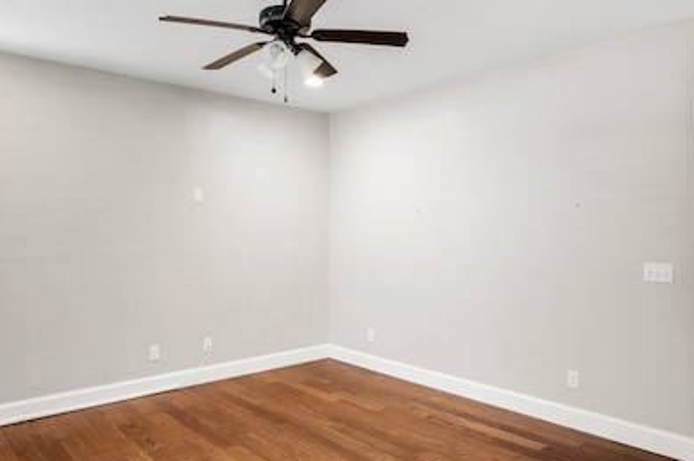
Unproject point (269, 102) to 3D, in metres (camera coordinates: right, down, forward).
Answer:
(-0.82, -1.36, 5.46)

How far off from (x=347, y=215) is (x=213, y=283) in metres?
1.63

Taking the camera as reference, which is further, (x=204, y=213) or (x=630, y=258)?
(x=204, y=213)

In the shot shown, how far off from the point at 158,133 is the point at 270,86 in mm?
1114

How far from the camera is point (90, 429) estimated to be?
3.86 m

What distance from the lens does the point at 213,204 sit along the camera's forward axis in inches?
200

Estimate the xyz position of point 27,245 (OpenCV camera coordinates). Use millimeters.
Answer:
(-2467, 114, 4044)

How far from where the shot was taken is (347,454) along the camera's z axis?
3400 millimetres

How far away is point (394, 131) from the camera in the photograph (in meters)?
5.20

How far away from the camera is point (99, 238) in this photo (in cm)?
439

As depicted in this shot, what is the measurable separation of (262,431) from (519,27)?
11.0ft

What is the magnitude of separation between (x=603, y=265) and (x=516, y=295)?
0.74 meters

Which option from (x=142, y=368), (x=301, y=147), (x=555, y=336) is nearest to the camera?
(x=555, y=336)

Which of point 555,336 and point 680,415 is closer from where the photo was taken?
point 680,415

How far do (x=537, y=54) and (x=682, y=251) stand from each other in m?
1.76

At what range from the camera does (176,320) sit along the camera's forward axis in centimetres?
482

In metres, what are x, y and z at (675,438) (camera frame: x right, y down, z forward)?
(2.09, 1.33, 3.28)

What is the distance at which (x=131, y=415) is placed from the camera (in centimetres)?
415

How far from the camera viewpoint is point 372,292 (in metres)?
5.46

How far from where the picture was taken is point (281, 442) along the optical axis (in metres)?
3.61

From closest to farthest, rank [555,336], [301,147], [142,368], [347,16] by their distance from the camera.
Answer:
[347,16] < [555,336] < [142,368] < [301,147]

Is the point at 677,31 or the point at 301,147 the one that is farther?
the point at 301,147

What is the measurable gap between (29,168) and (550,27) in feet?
13.0
